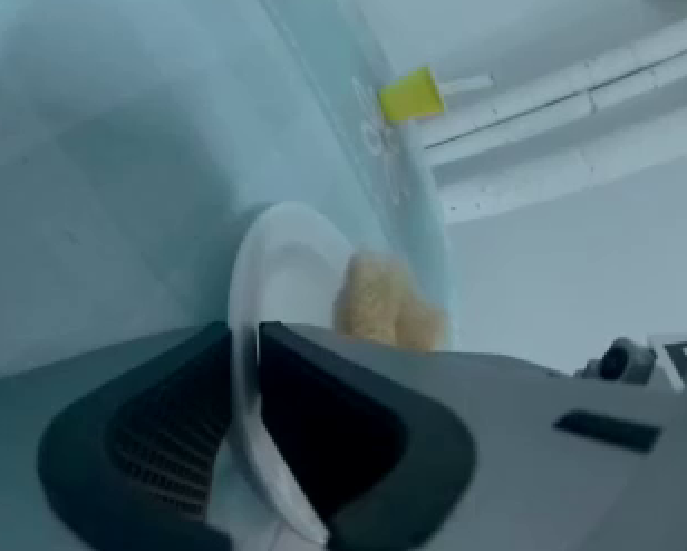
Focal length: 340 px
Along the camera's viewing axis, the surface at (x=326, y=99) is 10 in out.
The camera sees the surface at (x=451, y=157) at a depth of 29 in.
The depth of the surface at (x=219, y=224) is 5 in.
